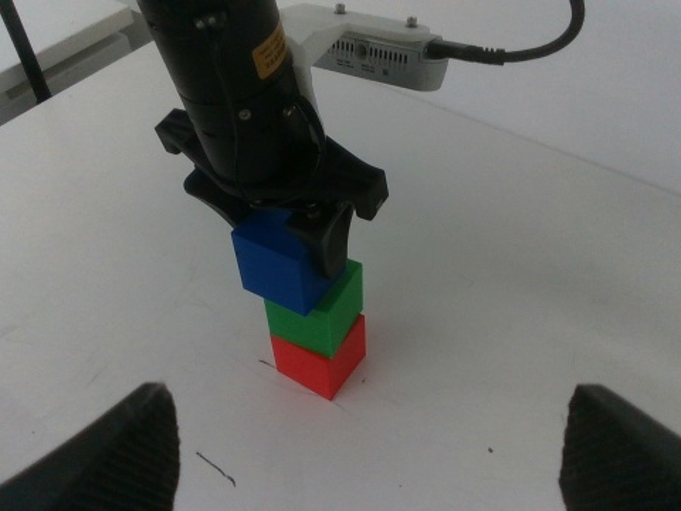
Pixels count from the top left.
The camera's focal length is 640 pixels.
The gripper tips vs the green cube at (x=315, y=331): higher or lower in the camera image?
lower

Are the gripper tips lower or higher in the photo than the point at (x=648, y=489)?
higher

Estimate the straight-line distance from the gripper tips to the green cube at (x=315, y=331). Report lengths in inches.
~12.2 in

